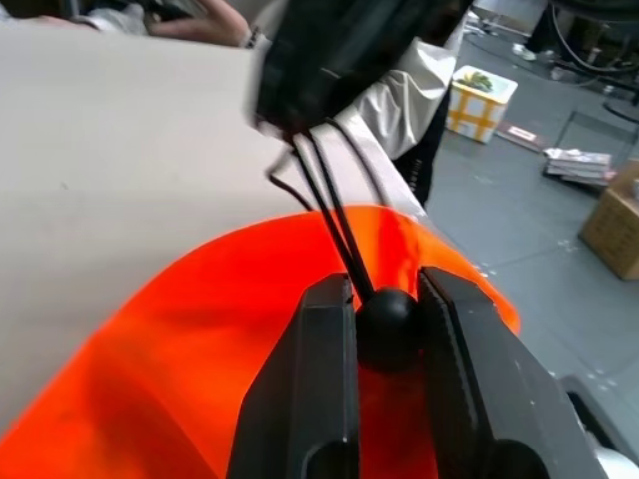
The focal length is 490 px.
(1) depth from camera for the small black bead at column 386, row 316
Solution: 92 millimetres
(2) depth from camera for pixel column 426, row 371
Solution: 88 millimetres
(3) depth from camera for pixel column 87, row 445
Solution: 155 millimetres
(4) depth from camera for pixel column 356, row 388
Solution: 65 millimetres
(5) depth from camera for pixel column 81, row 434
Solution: 157 millimetres
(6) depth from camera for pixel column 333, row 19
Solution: 115 millimetres
